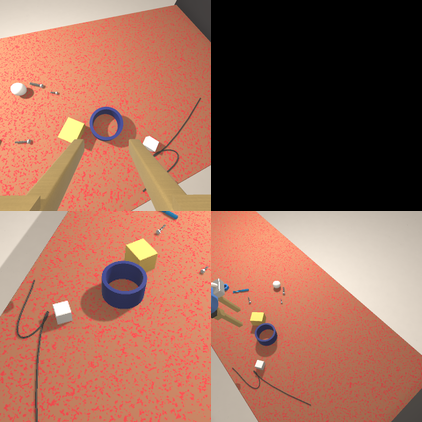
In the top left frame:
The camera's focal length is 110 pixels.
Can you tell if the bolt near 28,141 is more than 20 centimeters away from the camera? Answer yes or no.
Yes
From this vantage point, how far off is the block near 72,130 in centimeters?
Along the camera's viewing axis, the block near 72,130 is 29.5 centimeters out.
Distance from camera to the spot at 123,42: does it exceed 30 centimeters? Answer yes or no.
Yes
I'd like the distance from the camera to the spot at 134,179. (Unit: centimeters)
Relative to the camera, the spot at 134,179 sits at a depth of 30.5 centimeters.
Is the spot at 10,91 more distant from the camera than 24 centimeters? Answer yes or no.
Yes
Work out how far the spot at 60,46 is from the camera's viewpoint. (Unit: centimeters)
Seen from the camera, the spot at 60,46 lies at a depth of 45.4 centimeters.
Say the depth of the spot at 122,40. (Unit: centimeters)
In this image, the depth of the spot at 122,40 is roughly 48.6 centimeters.
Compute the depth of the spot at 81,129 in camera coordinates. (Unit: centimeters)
Measured from the camera, the spot at 81,129 is 29.8 centimeters away.
